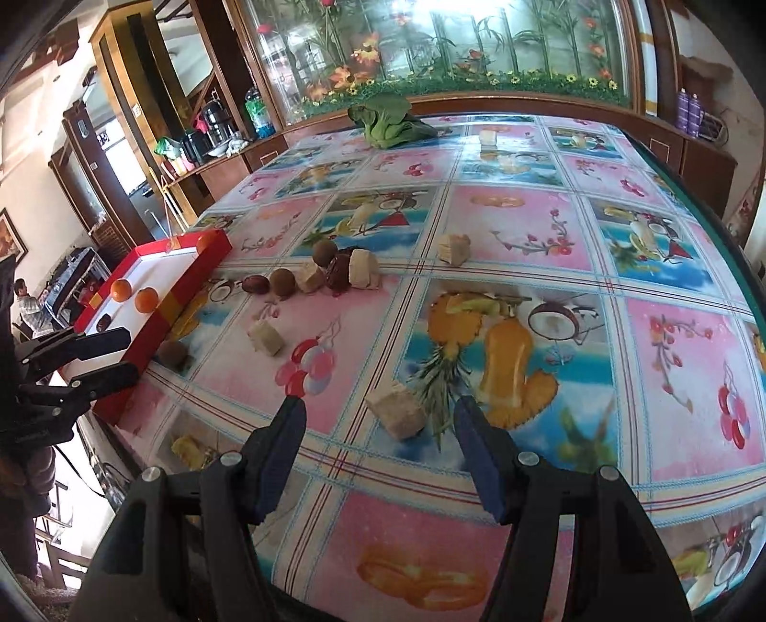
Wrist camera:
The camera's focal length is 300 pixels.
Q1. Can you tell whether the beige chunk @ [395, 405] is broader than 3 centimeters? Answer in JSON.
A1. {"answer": false}

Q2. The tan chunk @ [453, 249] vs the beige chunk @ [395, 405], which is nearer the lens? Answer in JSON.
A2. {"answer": "beige chunk"}

